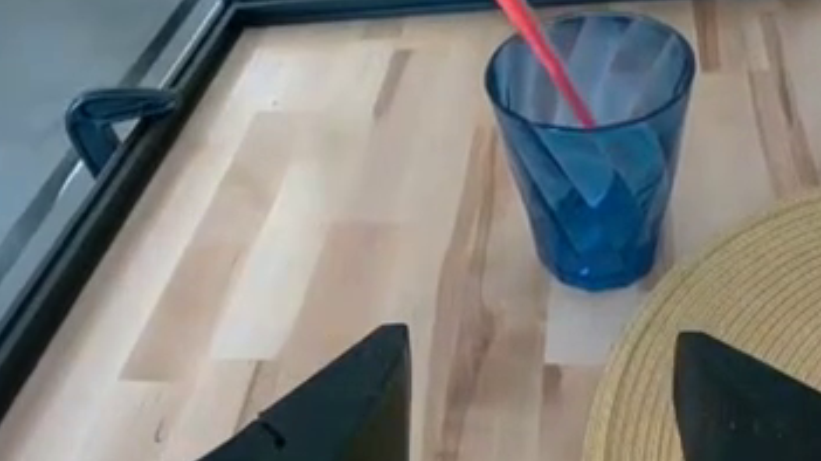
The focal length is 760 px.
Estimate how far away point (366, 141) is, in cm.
49.9
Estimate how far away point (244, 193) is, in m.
0.481
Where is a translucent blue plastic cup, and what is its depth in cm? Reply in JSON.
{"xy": [590, 148], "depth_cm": 30.9}
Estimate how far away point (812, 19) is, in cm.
51.7
